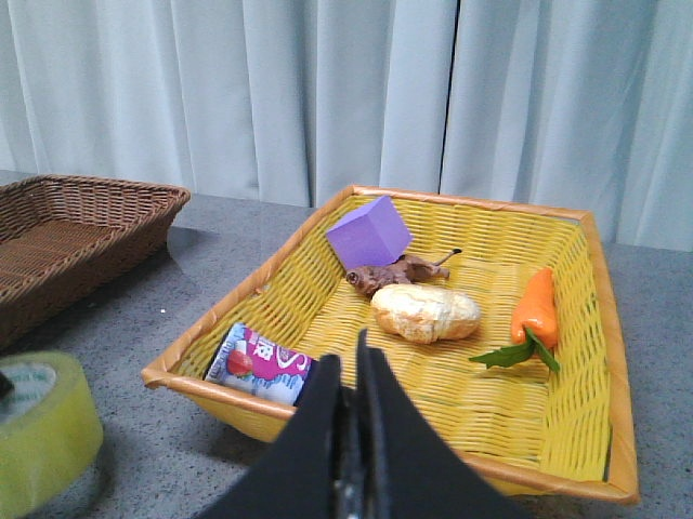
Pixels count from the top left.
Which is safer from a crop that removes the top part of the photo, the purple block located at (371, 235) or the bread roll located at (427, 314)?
the bread roll
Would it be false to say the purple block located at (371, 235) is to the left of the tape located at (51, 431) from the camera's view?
yes
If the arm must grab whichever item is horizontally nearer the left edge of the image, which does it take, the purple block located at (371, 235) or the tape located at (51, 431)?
the tape
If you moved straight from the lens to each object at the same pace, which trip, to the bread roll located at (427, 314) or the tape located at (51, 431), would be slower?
the bread roll
